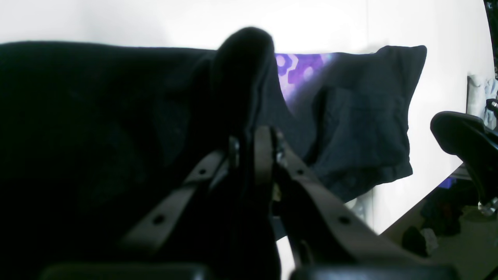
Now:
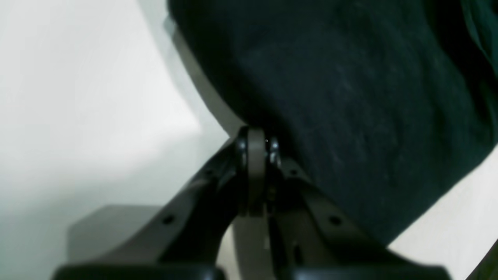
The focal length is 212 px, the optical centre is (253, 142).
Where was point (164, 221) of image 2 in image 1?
on the gripper
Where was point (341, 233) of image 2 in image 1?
on the gripper
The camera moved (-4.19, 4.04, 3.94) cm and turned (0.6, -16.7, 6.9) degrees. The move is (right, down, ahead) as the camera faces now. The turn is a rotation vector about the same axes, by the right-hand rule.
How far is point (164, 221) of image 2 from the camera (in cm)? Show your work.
Same point in image 1: it moves with the camera, so can't triangulate
Estimated depth ≈ 6.3 cm
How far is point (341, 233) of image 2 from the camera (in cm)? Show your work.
Same point in image 1: it moves with the camera, so can't triangulate
Estimated depth ≈ 5.7 cm
